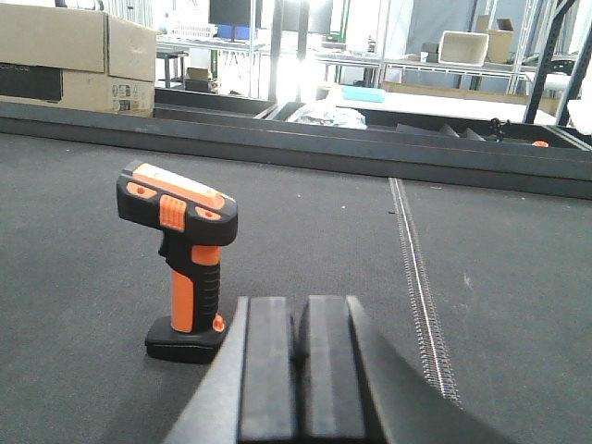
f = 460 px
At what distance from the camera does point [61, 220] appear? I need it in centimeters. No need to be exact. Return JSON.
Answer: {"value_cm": 71}
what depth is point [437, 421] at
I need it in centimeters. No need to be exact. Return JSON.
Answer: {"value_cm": 7}
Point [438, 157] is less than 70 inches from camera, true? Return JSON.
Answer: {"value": true}
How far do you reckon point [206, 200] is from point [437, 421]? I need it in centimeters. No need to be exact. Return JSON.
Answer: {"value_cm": 34}
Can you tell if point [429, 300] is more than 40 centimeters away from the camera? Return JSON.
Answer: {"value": true}
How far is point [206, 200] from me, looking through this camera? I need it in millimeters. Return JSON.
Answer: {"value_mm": 391}
